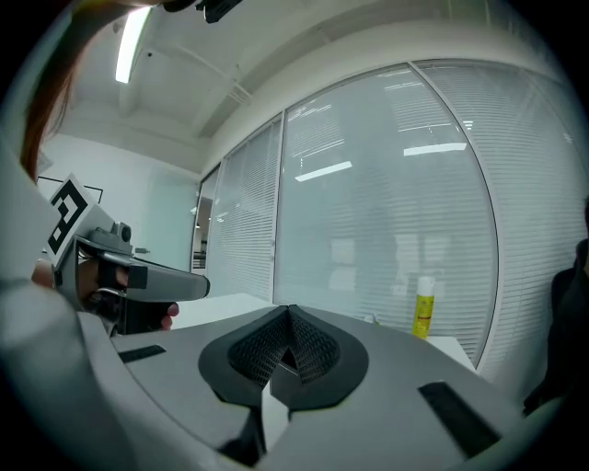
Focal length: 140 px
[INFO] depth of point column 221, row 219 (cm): 136.6
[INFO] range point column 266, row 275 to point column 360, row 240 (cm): 59.4
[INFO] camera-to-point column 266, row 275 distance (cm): 85.9
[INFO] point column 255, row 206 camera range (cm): 103.3
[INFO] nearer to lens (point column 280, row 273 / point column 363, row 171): point column 363, row 171
